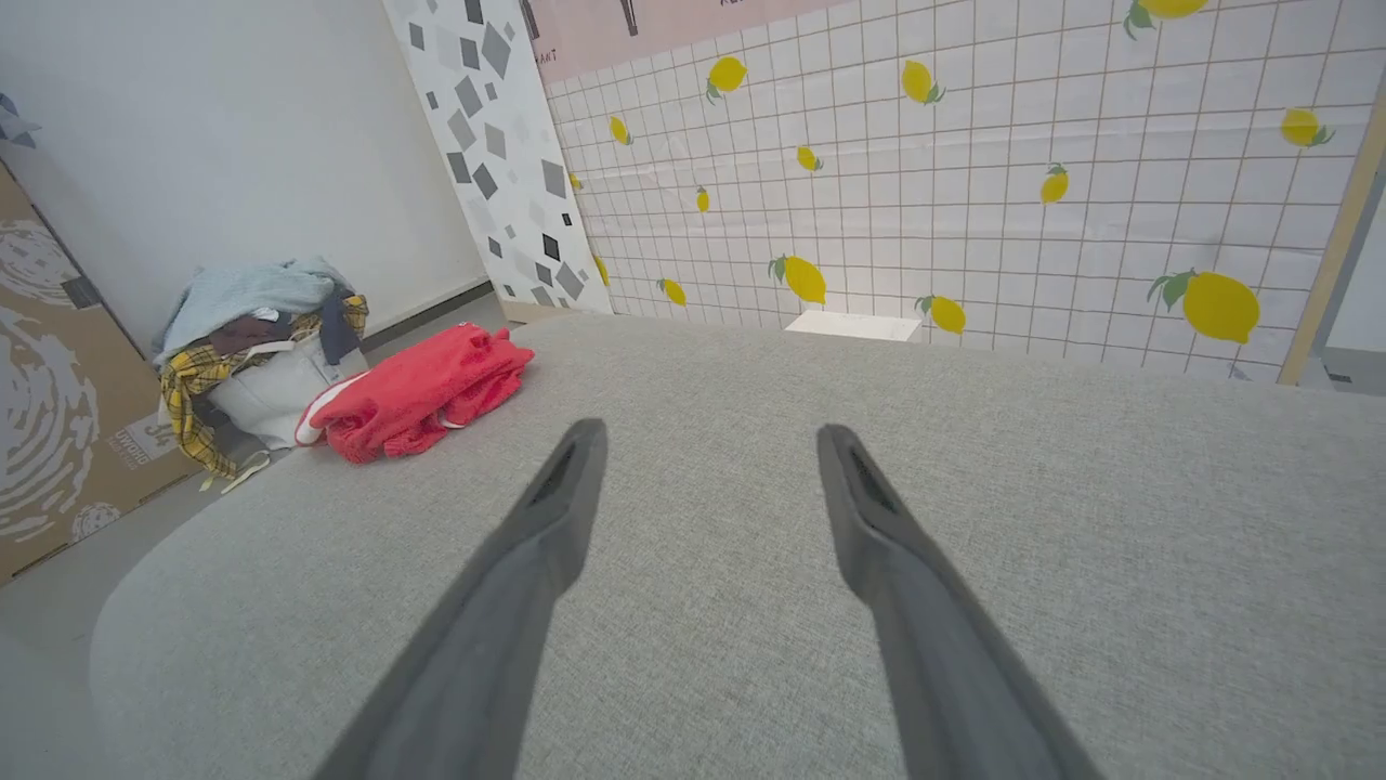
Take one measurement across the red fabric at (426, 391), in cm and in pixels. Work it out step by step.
True span ~ 15.3 cm
Endpoints: (334, 447), (509, 342)
Span in pixels = sqrt((509 - 334)**2 + (447 - 342)**2) = 204 px
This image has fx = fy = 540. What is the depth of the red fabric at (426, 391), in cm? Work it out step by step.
Distance = focal length * true span / span in pixels = 540 * 15.3 / 204 = 40.5 cm
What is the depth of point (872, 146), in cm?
80.3
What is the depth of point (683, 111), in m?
0.965
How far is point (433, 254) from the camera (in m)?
1.944
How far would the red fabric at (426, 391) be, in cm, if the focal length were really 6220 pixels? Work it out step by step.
Distance = focal length * true span / span in pixels = 6220 * 15.3 / 204 = 466.5 cm
